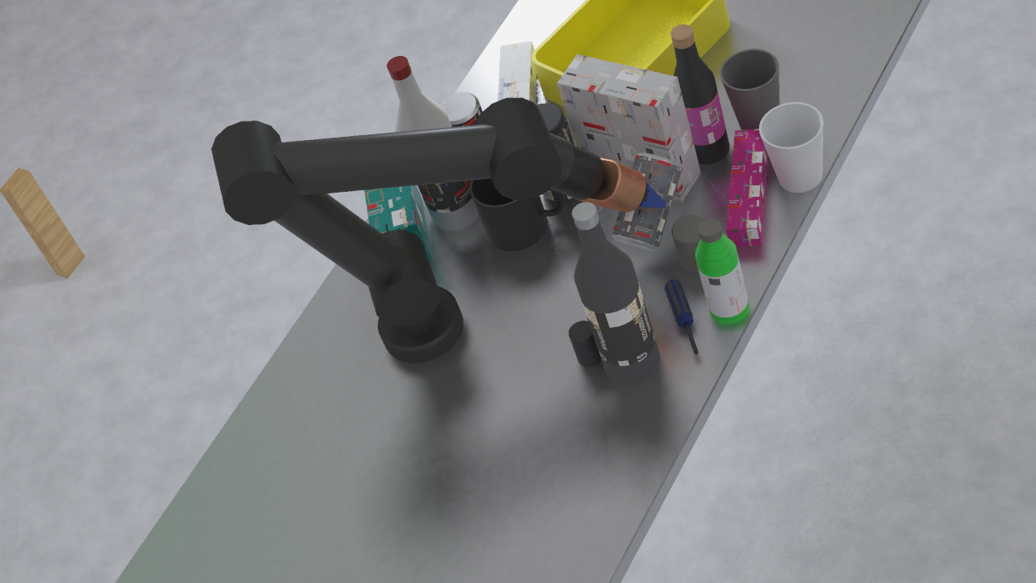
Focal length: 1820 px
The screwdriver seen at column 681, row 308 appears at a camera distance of 8.0 feet.
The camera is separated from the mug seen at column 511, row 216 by 8.3 feet.
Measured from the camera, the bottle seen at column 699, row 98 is 8.2 feet away.
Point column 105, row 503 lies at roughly 11.9 feet from the camera.
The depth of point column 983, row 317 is 11.2 feet.
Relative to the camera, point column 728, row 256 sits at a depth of 7.6 feet.
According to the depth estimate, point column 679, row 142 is 8.3 feet from the camera.
